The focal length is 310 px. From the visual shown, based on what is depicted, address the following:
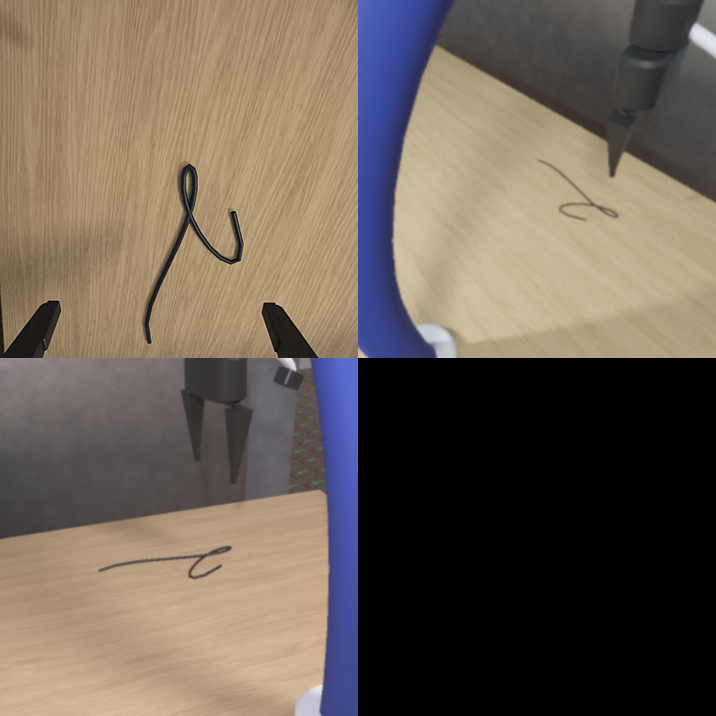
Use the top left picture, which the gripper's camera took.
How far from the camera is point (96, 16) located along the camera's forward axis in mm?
199

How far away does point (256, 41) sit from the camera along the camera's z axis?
210mm

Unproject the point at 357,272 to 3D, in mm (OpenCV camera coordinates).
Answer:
(166, 87, 300)

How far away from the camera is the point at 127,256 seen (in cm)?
28.1

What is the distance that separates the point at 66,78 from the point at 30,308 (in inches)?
8.97

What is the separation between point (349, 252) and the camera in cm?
29.0

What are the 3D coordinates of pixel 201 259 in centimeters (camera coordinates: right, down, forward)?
(2.0, 7.3, 28.6)

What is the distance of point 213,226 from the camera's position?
271mm

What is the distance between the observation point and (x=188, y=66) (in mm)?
214

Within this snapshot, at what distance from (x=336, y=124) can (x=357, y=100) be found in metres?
0.020

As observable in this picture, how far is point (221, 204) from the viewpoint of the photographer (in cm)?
26.2

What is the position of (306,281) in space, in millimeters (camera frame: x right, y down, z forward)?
(120, 97, 302)

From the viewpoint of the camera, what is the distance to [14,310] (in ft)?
0.995

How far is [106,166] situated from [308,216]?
0.568 ft

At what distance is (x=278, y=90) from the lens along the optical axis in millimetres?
225
